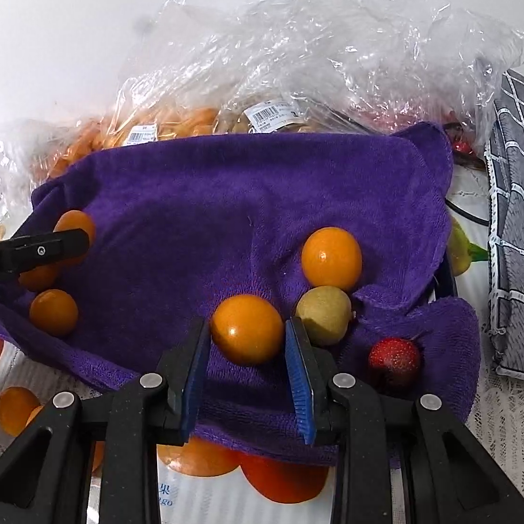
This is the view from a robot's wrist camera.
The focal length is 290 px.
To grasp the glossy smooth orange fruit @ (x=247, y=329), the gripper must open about 1 inch.
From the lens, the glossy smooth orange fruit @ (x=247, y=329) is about 4 inches away.
